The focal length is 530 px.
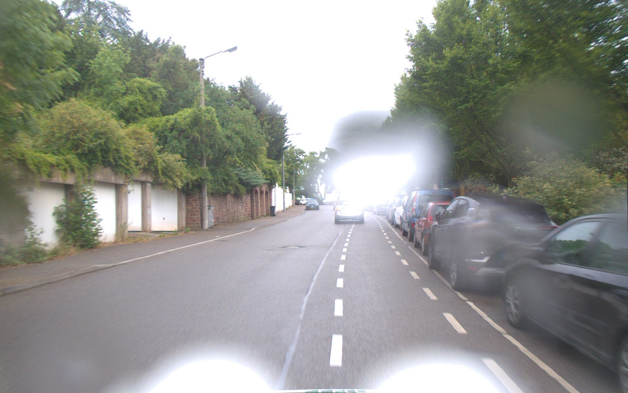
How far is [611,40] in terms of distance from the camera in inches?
276

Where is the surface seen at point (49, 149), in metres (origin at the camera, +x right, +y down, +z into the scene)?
(-8.87, -1.39, 17.40)

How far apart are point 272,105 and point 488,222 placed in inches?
2175

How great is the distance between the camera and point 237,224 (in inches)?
1272

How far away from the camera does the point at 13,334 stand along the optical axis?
590 cm

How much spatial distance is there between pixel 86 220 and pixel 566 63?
1412cm

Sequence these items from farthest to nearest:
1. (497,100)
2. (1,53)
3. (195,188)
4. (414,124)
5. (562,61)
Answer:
(195,188) → (414,124) → (497,100) → (1,53) → (562,61)

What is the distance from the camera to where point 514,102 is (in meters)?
13.7

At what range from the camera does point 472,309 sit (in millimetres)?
7366

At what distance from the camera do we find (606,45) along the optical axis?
22.2 ft

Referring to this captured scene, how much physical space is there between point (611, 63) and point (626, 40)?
29 cm

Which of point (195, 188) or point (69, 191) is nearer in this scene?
point (69, 191)

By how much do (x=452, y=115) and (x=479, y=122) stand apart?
177cm

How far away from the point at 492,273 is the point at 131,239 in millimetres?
14972

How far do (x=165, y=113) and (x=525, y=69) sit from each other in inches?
932

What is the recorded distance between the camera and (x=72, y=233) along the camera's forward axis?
16.3 m

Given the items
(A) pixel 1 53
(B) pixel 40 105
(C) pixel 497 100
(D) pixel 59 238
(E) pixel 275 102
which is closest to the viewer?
(A) pixel 1 53

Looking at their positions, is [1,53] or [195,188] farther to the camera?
[195,188]

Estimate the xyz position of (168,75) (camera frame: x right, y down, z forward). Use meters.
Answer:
(-9.74, -7.25, 34.20)

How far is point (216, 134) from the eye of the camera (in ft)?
90.7

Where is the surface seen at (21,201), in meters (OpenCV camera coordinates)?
(-7.10, 0.19, 12.59)

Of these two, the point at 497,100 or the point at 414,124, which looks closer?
the point at 497,100

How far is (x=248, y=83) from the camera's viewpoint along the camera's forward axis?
191 feet
